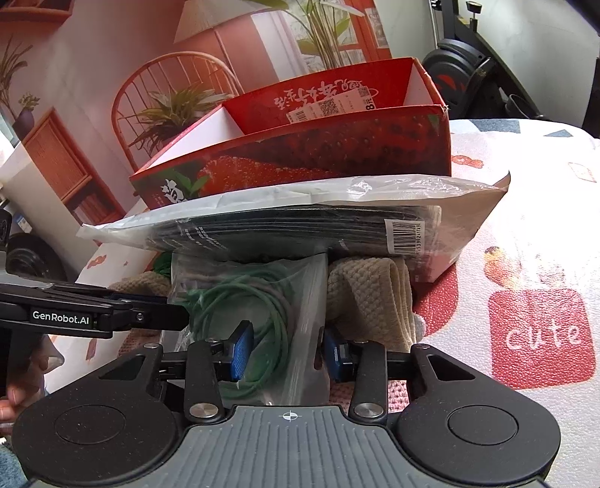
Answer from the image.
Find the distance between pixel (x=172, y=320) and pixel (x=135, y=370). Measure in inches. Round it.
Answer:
Pixel (x=172, y=320) and pixel (x=135, y=370) sit about 4 in from each other.
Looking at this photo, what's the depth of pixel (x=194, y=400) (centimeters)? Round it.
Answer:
The distance between the lens and pixel (x=194, y=400) is 6 cm.
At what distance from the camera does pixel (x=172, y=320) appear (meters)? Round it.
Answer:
From where the picture was taken, pixel (x=172, y=320) is about 0.18 m away.
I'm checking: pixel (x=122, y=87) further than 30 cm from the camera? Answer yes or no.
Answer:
Yes.
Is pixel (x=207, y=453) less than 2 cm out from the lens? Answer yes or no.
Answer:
No.
